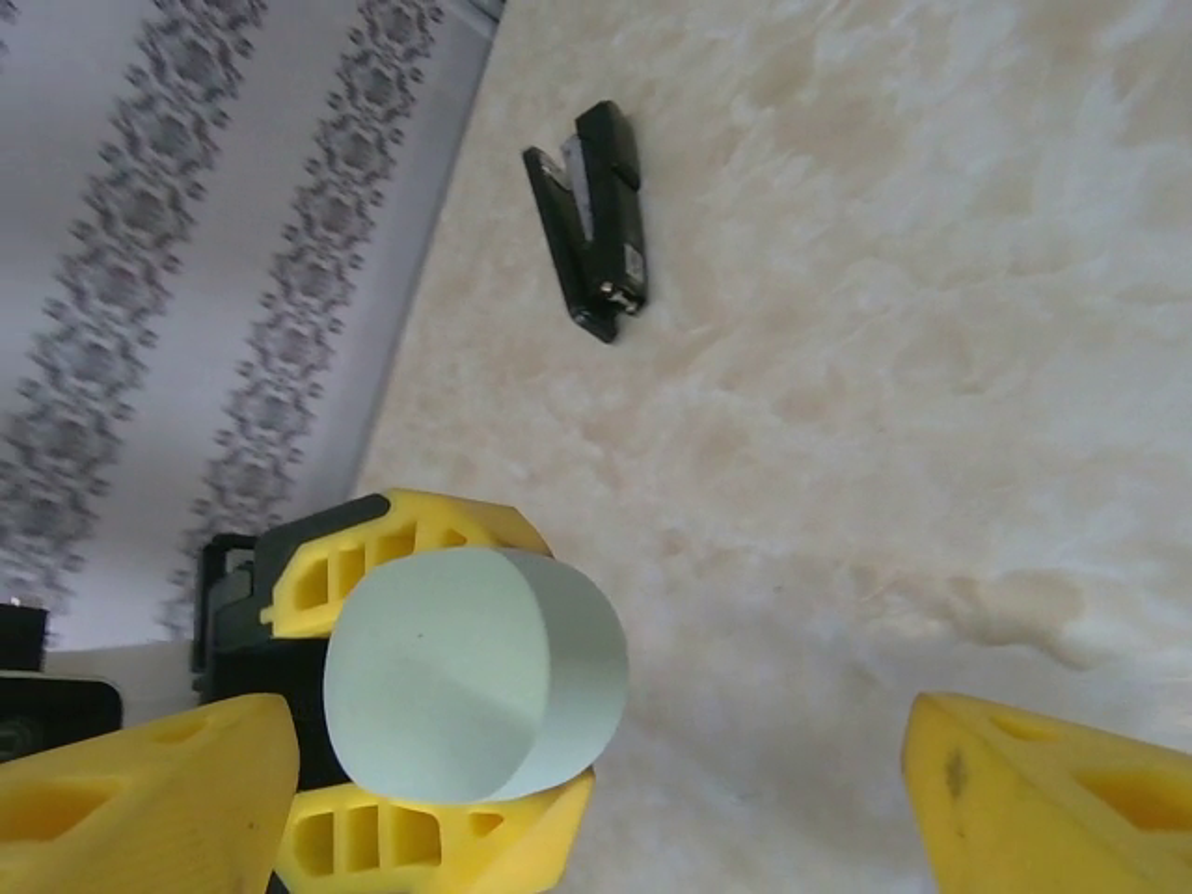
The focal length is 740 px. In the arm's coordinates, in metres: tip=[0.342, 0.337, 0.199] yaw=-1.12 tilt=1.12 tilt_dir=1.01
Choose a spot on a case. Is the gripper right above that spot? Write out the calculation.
Case: pixel (475, 675)
Going straight down, the gripper lands at: (1074, 753)
Gap right in the image ≈ -0.023 m
Gap up in the image ≈ 0.009 m
Image right, in the arm's axes = (cos(yaw), sin(yaw)) = (cos(-1.12), sin(-1.12)) = (0.436, -0.900)
Image up, in the arm's axes = (-sin(yaw), cos(yaw)) = (0.900, 0.436)
Move = gap right × image right + gap up × image up = -0.023 × (0.436, -0.900) + 0.009 × (0.900, 0.436) = (-0.002, 0.025) m
New position = tip + move = (0.342, 0.337) + (-0.002, 0.025) = (0.340, 0.362) m
Length of the move = √((-0.002)² + 0.025²) = 0.025 m
Lined up (within 0.02 m)? 0.025 ≥ 0.02, so no
